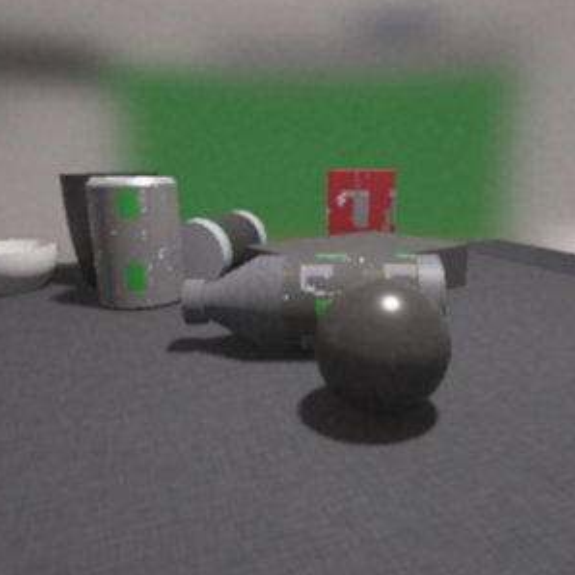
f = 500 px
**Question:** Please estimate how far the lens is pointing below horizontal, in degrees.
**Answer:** 14

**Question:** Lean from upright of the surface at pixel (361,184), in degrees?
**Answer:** 0

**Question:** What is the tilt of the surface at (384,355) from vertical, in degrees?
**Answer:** 12

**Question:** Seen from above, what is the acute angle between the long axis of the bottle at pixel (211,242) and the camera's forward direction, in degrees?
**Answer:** 21

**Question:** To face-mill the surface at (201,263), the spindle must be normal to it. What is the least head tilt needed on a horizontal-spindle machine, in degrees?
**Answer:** 0

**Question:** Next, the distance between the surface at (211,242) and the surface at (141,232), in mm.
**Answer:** 86

